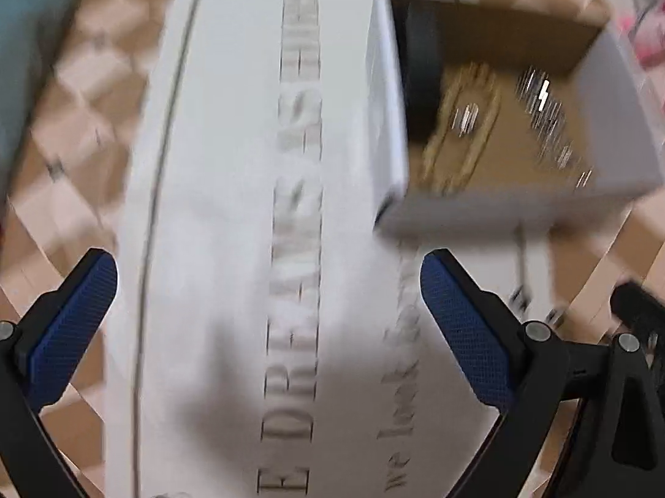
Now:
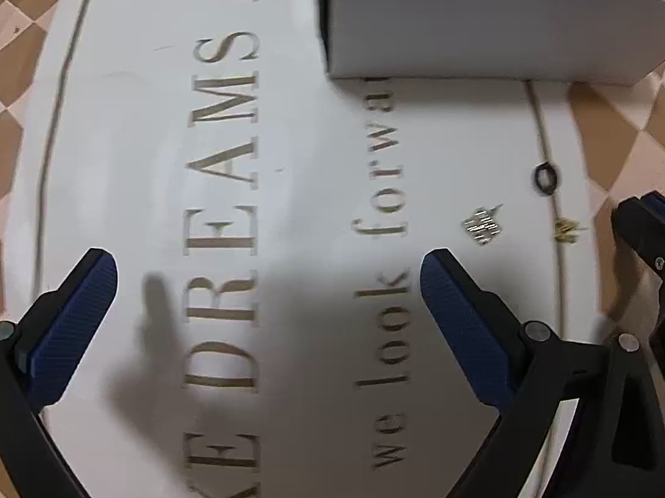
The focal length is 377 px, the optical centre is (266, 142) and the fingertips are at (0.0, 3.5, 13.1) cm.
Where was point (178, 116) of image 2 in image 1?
[259, 247]
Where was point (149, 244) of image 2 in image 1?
[237, 341]
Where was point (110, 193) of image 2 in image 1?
[204, 304]
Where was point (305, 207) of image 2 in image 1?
[352, 322]
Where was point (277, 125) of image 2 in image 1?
[336, 263]
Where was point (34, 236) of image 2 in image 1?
[135, 333]
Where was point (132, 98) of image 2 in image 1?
[221, 229]
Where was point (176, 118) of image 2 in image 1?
[257, 248]
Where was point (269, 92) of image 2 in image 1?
[330, 237]
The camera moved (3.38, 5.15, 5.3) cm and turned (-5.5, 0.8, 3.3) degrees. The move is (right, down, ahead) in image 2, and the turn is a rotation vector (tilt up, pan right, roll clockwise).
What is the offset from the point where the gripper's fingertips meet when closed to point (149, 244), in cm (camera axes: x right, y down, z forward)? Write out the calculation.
Same point in image 1: (237, 341)
Lens distortion: noticeable, but triangulation still works here
Without the rotation = (237, 341) rotated by (5.5, -0.8, -3.3) degrees = (243, 298)
Disparity in x = 243 − 149 = 94 px
Pixels from centre = 243 − 266 = -23 px
Depth = (focal length × move right − pixels from centre × move ahead) / disparity = (377 × 3.38 − (-23) × 5.3) / 94 = (1274.26 − (-121.9)) / 94 = 1396.16 / 94 = 14.9 cm
Right of the camera ≈ -4.9 cm
Down from the camera ≈ 4.3 cm
Offset = (right, down, depth) − fingertips = (-4.9, 4.3, 14.9) − (0.0, 3.5, 13.1) = (-4.9, 0.8, 1.8) cm
Between the fingers? no
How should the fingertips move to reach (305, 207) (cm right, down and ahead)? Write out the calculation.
Same point in image 1: (352, 322)
Lens distortion: too large to triangulate
Depth ≈ 13.7 cm
Right of the camera = (x − centre x) × depth / focal length = (305 − 266) × 13.7 / 377 = 1.4 cm
Down from the camera = (y − centre y) × depth / focal length = (207 − 142) × 13.7 / 377 = 2.4 cm
Offset = (right, down, depth) − fingertips = (1.4, 2.4, 13.7) − (0.0, 3.5, 13.1) = (1.4, -1.1, 0.6) cm
Between the fingers? maybe
